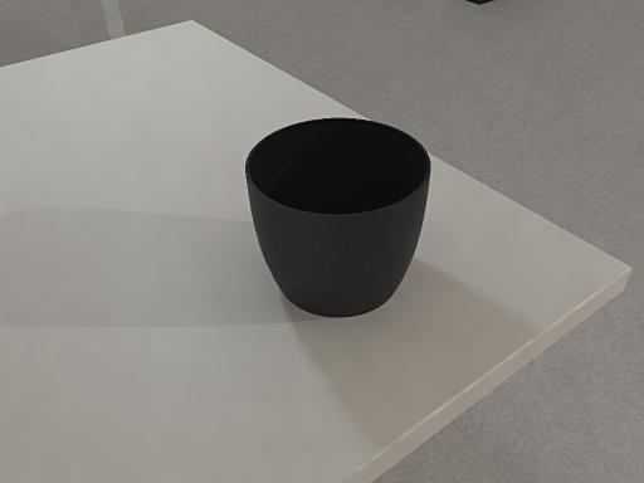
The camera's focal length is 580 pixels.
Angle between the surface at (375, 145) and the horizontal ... 89 deg
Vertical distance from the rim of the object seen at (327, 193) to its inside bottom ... 4.3 inches
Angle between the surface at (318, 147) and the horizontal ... 89 deg
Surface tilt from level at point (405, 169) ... 88 deg
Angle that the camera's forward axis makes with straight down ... 51 deg
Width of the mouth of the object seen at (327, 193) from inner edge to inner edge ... 5.2 inches
